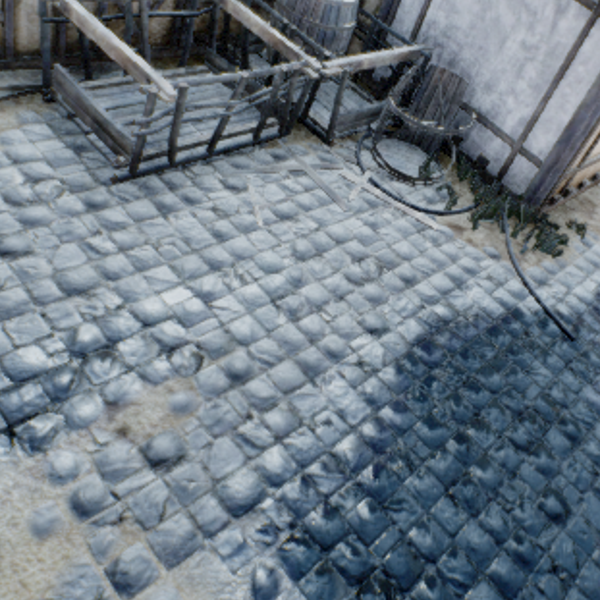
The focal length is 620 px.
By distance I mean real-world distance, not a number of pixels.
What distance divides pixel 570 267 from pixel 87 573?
5.47m

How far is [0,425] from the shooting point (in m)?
4.12

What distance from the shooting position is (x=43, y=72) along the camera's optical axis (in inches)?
237

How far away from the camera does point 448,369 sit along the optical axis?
5.25 meters

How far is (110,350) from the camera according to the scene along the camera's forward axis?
4.62m

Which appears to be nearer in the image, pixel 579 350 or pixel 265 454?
pixel 265 454

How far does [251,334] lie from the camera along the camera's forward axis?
499 cm

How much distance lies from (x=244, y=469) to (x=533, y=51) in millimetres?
5310

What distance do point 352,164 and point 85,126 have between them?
2721 millimetres

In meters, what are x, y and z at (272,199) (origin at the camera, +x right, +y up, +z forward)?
(-0.23, 1.02, 6.14)

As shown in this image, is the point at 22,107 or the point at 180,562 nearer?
the point at 180,562

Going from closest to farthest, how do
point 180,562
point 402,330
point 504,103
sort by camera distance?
point 180,562 < point 402,330 < point 504,103

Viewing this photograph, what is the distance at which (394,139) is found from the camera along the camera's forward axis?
7.51 metres

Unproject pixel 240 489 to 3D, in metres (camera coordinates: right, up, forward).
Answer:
(-0.33, -1.15, 4.18)

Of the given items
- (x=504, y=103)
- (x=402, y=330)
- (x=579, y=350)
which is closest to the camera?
(x=402, y=330)

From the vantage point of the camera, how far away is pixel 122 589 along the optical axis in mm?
3698

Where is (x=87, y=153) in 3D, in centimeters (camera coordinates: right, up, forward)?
(-187, 137, 589)

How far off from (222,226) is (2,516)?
109 inches

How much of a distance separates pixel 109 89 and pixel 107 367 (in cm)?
325

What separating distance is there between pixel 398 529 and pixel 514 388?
69.2 inches

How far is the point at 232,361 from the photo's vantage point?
189 inches

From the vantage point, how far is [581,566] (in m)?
4.36

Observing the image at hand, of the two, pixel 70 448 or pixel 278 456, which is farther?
pixel 278 456
